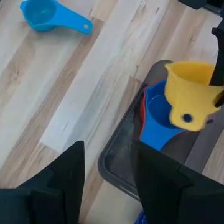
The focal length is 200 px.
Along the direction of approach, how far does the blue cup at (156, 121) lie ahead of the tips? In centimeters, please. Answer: 17.6
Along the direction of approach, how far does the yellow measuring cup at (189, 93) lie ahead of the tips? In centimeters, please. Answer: 12.6
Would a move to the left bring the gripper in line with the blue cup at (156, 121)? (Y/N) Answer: N
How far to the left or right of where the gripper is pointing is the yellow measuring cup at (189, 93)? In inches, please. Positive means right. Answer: 4.1
